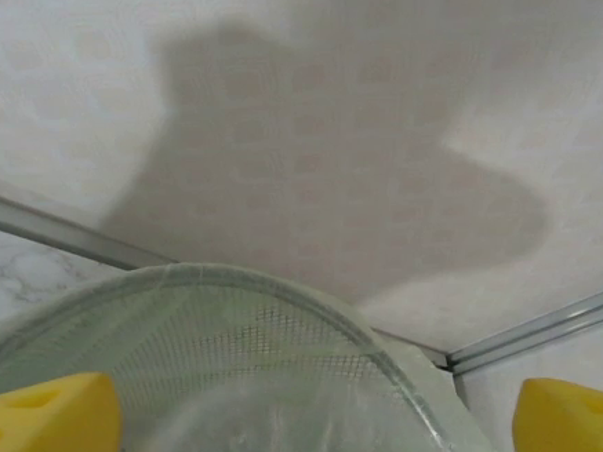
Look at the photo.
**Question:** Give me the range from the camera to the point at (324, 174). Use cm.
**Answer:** Approximately 48 cm.

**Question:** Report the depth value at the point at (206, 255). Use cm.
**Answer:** It's roughly 58 cm from the lens.

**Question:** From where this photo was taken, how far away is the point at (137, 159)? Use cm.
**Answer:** The point at (137, 159) sits about 45 cm away.

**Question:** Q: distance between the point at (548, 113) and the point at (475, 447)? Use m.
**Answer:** 0.29 m or so.

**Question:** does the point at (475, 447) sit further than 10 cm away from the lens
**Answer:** yes

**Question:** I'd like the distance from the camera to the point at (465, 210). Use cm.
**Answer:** Around 53 cm.

